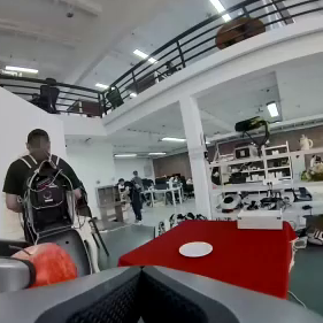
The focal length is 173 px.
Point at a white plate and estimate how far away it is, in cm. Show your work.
Pixel: (194, 251)
Endpoints: (178, 249), (212, 249)
Span in the image = 212 − 178 = 34 px
Physical span ≈ 15.7 cm
Depth = focal length × physical span ÷ span in the image = 173 × 15.7 ÷ 34 = 79.9 cm
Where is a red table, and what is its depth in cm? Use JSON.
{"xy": [246, 253], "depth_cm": 65.2}
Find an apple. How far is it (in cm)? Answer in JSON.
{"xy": [41, 263], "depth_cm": 14.3}
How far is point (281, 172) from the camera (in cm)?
605.6
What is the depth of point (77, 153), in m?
4.981
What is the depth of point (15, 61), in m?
4.516
